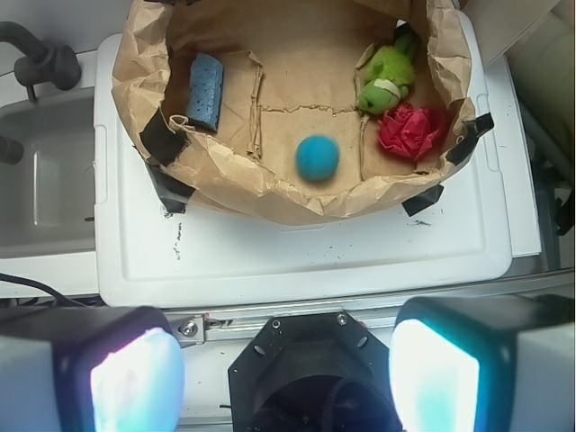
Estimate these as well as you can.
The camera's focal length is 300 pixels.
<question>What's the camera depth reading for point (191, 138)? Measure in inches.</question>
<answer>6.8 in.</answer>
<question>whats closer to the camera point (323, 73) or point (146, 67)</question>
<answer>Point (146, 67).</answer>
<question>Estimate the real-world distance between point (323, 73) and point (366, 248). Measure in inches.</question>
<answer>7.2 in.</answer>
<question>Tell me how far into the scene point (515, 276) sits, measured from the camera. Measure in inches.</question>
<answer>11.2 in.</answer>
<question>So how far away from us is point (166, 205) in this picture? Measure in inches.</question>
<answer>11.3 in.</answer>
